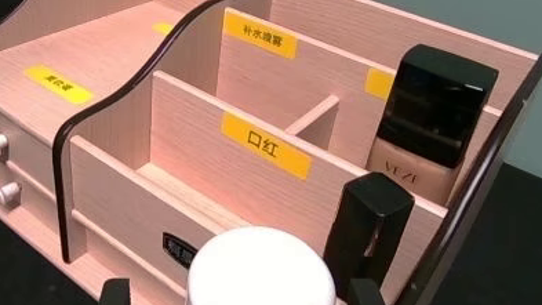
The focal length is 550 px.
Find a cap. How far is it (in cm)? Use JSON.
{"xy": [440, 90], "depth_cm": 22.5}
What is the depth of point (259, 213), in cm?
27.7
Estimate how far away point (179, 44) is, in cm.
29.8
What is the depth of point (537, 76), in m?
0.25
